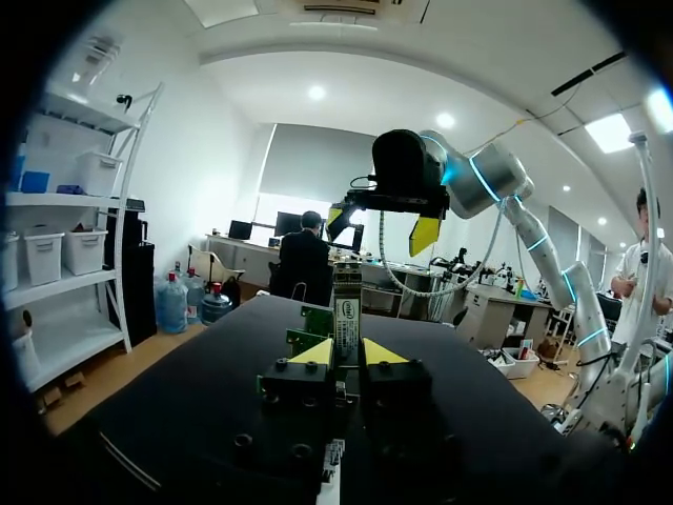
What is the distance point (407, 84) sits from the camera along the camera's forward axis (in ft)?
5.218

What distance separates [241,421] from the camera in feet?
0.643

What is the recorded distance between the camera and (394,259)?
120.73 inches

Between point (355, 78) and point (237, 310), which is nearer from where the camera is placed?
point (237, 310)

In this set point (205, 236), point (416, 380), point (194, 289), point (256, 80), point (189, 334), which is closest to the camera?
point (416, 380)

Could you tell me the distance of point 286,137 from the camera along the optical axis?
2.990 m

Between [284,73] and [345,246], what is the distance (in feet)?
7.580

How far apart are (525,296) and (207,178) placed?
400.9 cm

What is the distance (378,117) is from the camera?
93.96 inches

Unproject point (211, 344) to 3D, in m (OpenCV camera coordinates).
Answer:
(-0.258, 0.167, 0.343)

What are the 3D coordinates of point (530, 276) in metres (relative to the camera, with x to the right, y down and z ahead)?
(2.759, 0.284, 2.473)

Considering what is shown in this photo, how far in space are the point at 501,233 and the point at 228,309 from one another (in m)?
3.669

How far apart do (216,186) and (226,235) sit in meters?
0.677

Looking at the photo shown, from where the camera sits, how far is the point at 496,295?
182.7 centimetres

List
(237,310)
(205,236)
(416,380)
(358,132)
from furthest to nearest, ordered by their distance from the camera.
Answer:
(358,132) → (205,236) → (237,310) → (416,380)

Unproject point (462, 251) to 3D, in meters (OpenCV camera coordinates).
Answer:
(1.257, -0.058, 2.186)

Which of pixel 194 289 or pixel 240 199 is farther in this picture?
pixel 240 199

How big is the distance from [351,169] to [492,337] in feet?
8.995

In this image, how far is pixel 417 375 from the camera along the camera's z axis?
74mm

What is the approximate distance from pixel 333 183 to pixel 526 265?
10.200 feet

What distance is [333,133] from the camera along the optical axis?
2.954 metres

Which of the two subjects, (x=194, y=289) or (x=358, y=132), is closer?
(x=194, y=289)

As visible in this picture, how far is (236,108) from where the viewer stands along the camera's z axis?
7.296ft
